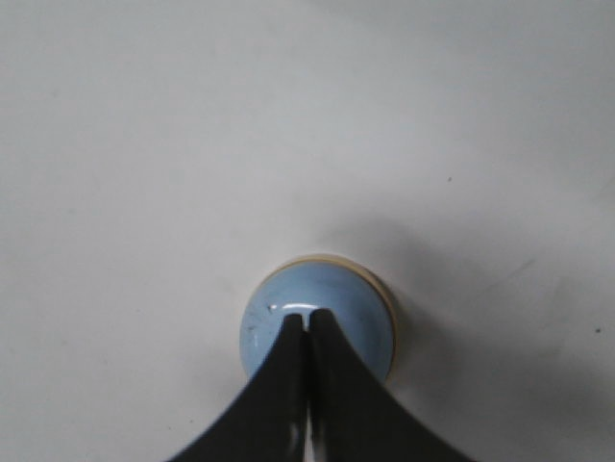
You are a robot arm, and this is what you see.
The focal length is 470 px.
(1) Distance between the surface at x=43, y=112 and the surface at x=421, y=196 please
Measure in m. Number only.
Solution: 0.173
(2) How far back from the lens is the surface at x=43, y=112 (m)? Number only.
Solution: 0.218
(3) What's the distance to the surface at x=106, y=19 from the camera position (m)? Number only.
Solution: 0.214
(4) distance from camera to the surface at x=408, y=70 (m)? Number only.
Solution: 0.194
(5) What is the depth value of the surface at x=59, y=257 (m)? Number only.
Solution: 0.216
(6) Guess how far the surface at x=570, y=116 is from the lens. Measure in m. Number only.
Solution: 0.186
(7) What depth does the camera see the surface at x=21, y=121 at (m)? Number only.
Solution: 0.219
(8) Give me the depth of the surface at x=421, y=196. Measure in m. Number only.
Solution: 0.194
